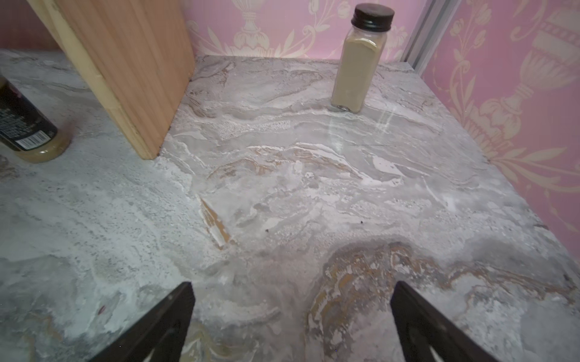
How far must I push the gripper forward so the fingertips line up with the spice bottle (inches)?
8.1 inches.
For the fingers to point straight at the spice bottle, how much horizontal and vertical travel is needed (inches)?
Right 3.0 inches, up 3.7 inches.
